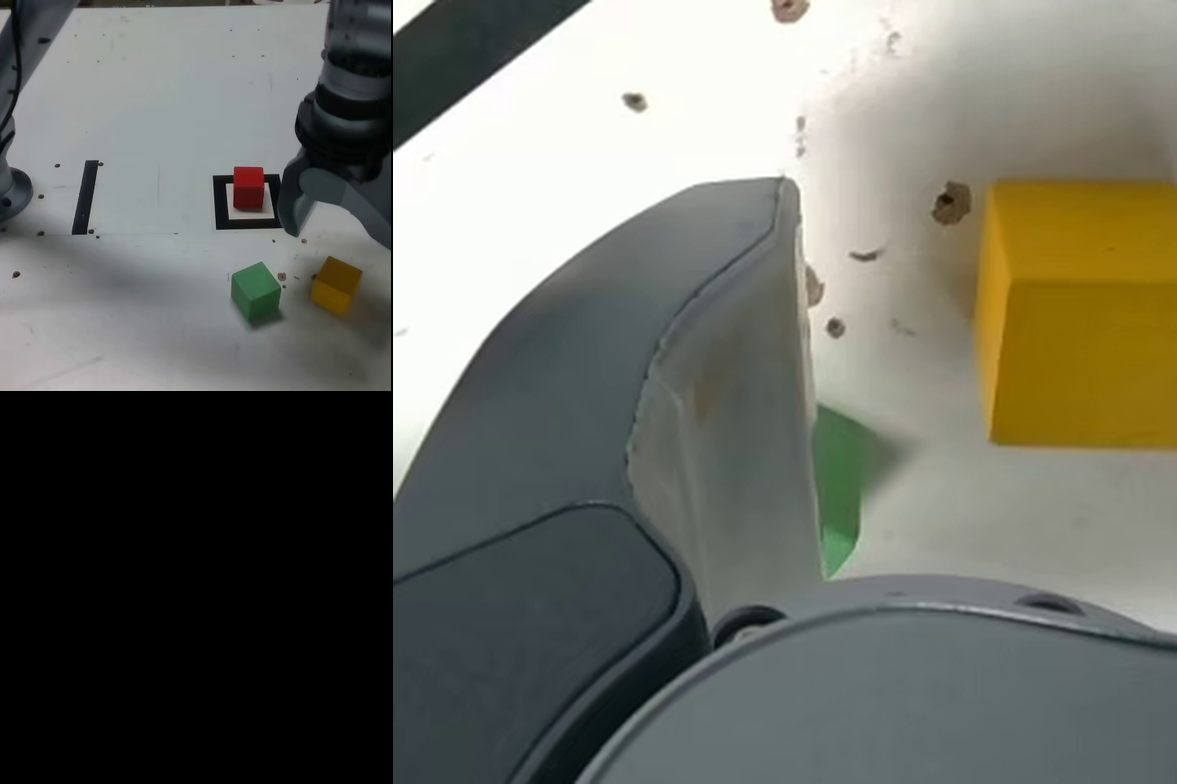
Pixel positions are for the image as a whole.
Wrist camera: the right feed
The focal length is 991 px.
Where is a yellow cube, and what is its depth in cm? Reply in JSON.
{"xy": [1099, 312], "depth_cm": 17.5}
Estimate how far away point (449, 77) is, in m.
0.207
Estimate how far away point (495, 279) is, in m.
0.233
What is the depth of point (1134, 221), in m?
0.191
